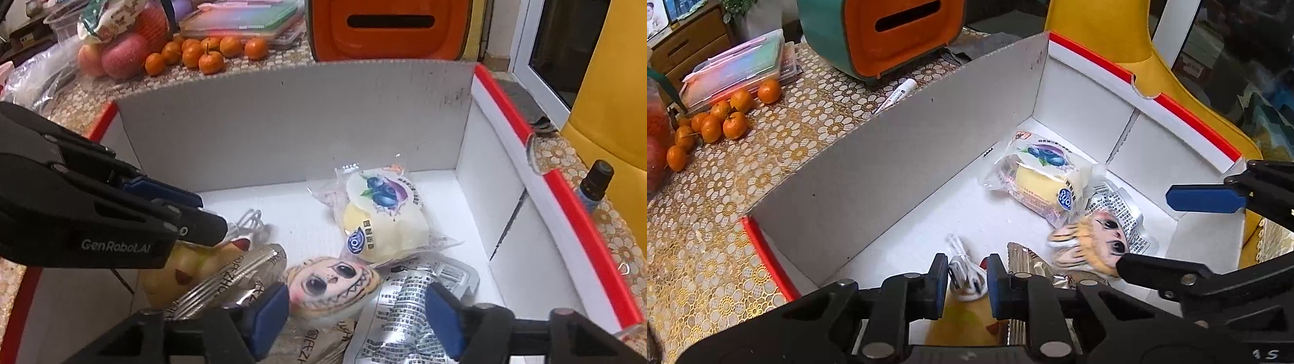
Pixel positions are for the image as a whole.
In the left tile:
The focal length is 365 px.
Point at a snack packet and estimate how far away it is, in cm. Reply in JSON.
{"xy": [383, 219], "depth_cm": 22.3}
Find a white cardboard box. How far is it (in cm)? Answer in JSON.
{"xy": [299, 126], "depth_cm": 26.8}
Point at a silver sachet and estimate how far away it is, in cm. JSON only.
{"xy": [405, 330], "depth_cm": 20.7}
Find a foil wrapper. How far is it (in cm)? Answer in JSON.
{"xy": [308, 355], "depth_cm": 18.3}
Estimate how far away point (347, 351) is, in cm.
20.4
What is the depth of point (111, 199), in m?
0.12
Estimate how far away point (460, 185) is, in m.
0.31
